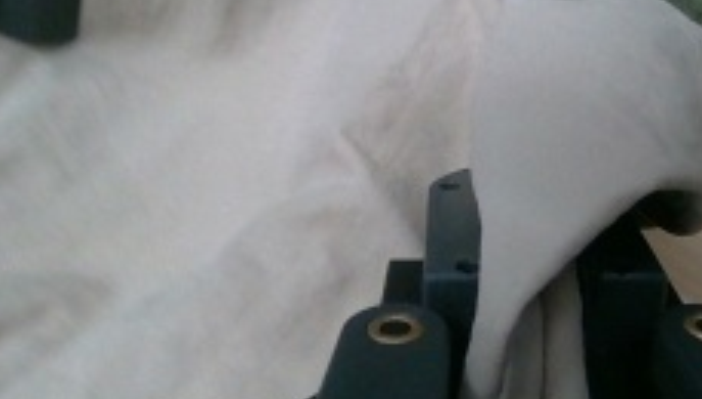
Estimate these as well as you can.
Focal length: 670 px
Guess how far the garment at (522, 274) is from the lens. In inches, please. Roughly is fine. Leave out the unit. 3
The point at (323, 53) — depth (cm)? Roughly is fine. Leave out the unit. 17
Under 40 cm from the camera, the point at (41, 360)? yes
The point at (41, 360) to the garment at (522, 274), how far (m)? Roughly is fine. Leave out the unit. 0.13
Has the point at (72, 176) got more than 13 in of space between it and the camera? no
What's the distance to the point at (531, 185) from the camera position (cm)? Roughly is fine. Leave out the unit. 8
